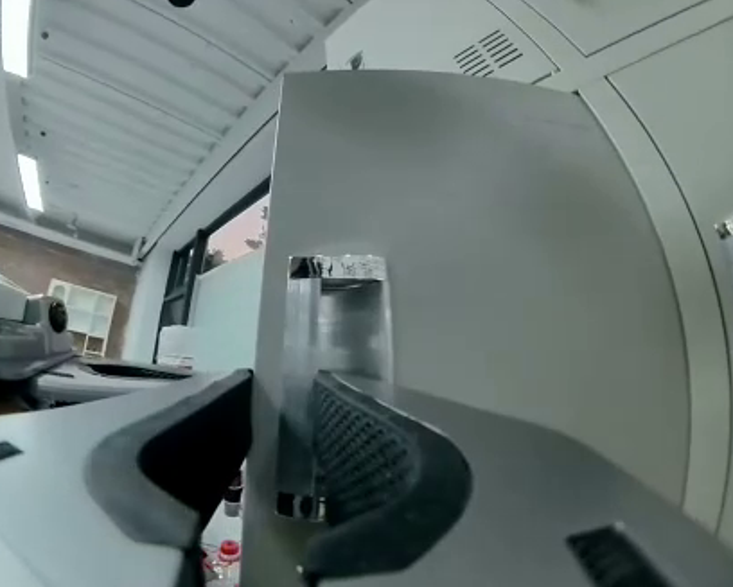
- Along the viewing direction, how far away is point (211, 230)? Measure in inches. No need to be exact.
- Roughly 101 inches
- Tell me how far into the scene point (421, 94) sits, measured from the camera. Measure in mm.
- Roughly 133 millimetres
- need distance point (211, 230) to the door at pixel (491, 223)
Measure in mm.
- Roughly 3060 millimetres
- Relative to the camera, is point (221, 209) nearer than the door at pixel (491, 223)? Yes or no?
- No
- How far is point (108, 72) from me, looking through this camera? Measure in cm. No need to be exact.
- Roughly 88 centimetres
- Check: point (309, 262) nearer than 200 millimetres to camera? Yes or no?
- Yes
